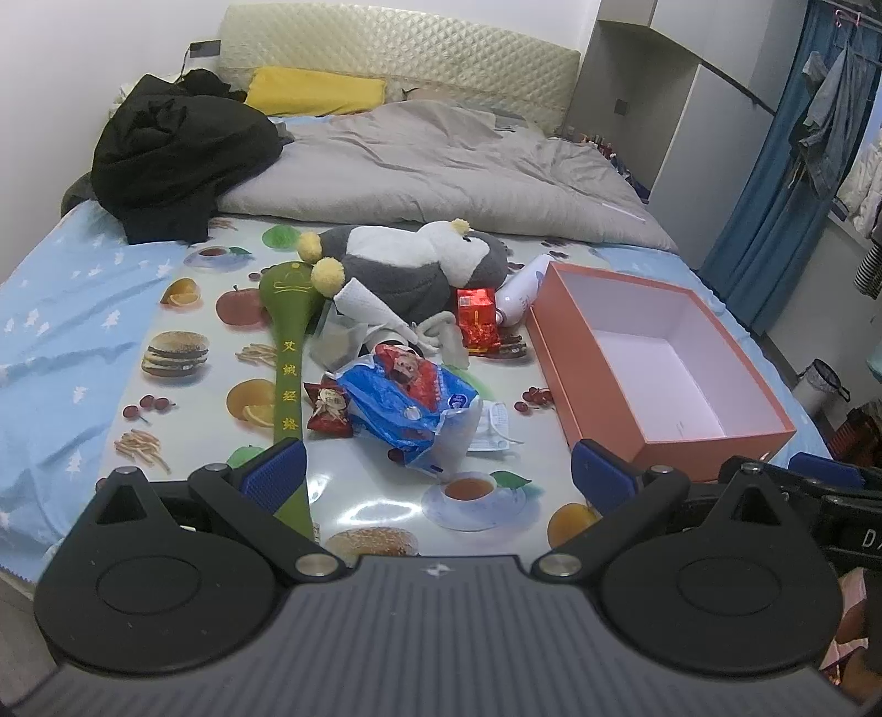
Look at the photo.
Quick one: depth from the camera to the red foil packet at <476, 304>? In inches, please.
23.7 inches.

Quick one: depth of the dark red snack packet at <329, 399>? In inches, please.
17.4 inches.

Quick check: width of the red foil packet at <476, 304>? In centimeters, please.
5.6 centimeters.

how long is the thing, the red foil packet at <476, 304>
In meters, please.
0.098 meters.

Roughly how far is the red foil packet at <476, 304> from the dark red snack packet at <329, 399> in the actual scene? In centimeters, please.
26.5 centimeters.

